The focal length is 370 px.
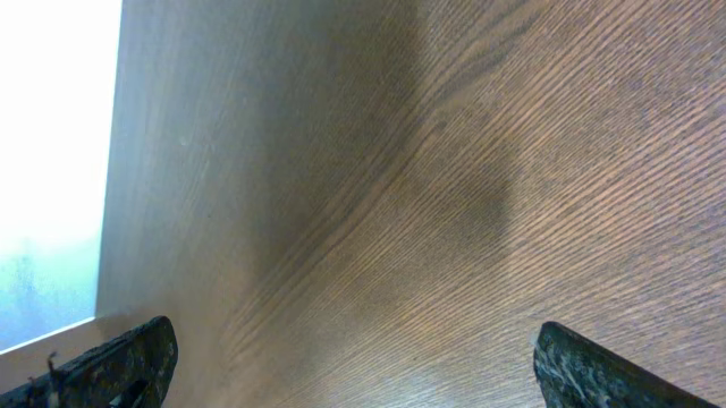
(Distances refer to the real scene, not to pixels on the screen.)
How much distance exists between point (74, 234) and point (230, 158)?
576 mm

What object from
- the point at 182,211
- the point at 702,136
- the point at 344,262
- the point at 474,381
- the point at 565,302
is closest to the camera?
the point at 702,136

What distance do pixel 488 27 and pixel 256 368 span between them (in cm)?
40.4

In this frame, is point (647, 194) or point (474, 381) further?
point (474, 381)

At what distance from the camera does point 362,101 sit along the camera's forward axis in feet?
0.768

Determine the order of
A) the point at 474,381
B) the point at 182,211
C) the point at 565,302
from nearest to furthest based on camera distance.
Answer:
the point at 565,302 → the point at 474,381 → the point at 182,211

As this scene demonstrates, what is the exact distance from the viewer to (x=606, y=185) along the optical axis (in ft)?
0.513

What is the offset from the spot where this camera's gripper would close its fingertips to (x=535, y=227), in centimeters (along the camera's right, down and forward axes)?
(8.6, -2.3, 8.5)

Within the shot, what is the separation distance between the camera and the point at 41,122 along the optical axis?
50.5cm

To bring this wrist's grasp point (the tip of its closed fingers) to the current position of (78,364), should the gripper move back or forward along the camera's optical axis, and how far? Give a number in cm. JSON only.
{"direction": "back", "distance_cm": 2.9}

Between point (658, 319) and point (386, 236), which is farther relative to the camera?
point (386, 236)

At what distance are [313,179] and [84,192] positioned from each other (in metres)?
0.584

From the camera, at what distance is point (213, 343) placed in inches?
19.08

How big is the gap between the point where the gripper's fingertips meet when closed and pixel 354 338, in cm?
20.8

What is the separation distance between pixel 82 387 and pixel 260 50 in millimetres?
276

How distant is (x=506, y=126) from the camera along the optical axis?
0.179 m

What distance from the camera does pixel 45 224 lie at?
657 mm

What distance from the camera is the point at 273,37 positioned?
0.277 metres

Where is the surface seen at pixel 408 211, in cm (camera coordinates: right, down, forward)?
(3.0, 0.5, 22.8)

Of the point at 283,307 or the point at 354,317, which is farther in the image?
the point at 283,307

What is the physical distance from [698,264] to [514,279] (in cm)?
7.3

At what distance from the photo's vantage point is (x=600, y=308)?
0.552ft

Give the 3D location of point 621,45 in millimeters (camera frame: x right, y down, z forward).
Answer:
(102, -62, 143)

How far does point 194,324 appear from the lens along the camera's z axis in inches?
20.38

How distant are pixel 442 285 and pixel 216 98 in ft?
0.889

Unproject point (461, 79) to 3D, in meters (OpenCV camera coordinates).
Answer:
(0.052, -0.064, 0.189)

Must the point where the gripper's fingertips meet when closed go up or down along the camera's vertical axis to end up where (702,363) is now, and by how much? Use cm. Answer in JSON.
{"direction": "down", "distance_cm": 3.0}
